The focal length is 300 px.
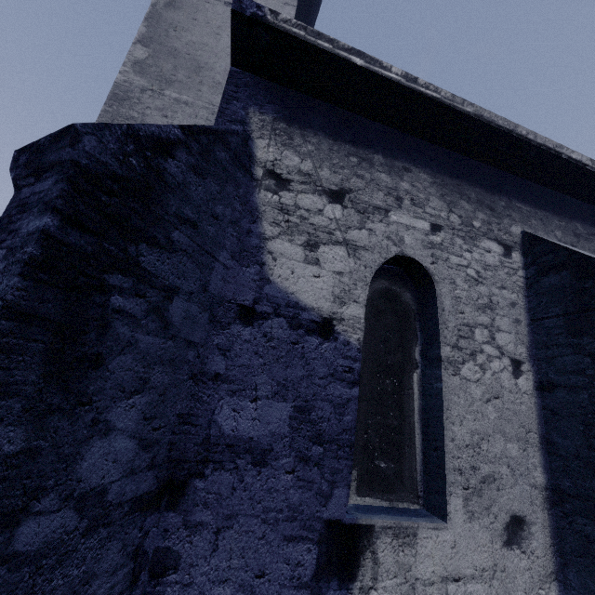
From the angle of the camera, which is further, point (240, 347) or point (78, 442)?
point (240, 347)

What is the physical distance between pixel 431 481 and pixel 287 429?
1.68 m

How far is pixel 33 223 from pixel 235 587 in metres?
2.76

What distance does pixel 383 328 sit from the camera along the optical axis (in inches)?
136

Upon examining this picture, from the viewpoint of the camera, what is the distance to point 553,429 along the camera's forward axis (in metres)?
3.24

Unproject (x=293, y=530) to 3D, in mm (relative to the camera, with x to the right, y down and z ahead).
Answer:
(-34, 1873, 2393)

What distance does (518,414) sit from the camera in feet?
10.8

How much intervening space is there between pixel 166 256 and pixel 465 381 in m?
3.18

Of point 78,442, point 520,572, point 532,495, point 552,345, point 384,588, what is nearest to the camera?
point 78,442

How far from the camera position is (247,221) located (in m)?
2.99

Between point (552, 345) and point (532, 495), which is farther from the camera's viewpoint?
point (552, 345)

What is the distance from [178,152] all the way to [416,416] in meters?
3.44

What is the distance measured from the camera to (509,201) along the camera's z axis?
4.17m

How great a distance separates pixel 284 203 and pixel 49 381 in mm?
2449

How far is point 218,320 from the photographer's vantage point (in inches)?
105

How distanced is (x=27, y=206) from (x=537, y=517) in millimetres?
5009

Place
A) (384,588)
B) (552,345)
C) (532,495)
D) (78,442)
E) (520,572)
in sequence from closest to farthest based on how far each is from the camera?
(78,442) < (384,588) < (520,572) < (532,495) < (552,345)

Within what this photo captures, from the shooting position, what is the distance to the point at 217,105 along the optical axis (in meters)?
6.20

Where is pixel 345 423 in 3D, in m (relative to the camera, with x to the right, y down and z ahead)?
(0.44, 1.16, 2.73)

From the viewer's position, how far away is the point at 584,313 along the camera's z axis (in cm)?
317

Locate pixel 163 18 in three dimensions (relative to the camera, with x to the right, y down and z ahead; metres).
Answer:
(-2.91, -6.05, 6.44)

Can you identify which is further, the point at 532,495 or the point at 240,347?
the point at 532,495

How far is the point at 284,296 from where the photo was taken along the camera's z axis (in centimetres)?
289
